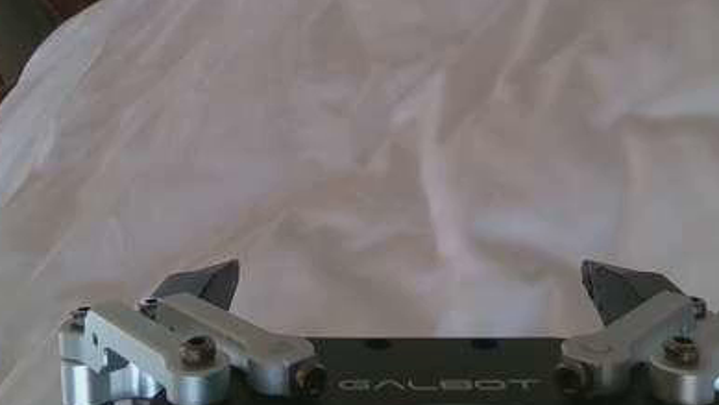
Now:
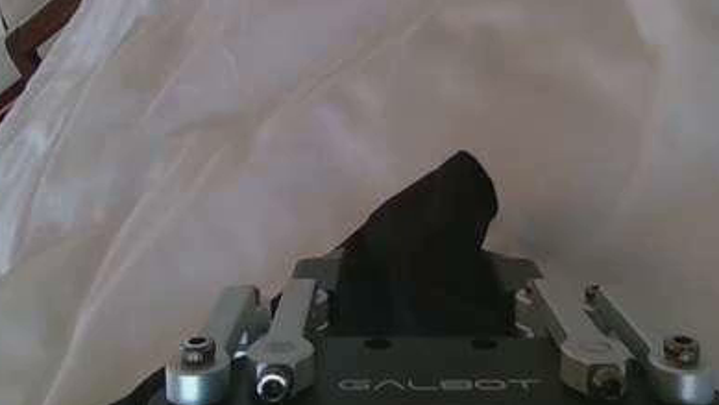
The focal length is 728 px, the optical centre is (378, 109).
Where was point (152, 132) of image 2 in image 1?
[36, 295]
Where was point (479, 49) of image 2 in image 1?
[325, 247]
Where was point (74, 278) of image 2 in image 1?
out of view
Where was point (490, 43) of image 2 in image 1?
[334, 243]
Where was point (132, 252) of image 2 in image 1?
out of view
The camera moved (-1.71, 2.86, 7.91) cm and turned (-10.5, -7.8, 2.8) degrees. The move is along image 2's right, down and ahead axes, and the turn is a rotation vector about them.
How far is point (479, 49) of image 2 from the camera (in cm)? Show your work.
In image 1: (325, 247)
Lens distortion: small
With the camera's turn undone = (325, 247) rotated by (10.5, 7.8, -2.8) degrees = (428, 112)
Shift in y = 112 − 49 = 63 px
Pixels from centre = 112 − 109 = 3 px
Depth = (focal length × move down − pixels from centre × move ahead) / shift = (728 × 2.86 − 3 × 7.91) / 63 = (2082.08 − 23.73) / 63 = 2058.35 / 63 = 32.7 cm
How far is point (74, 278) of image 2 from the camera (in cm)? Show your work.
In image 1: out of view, so can't triangulate
Depth ≈ 39.0 cm
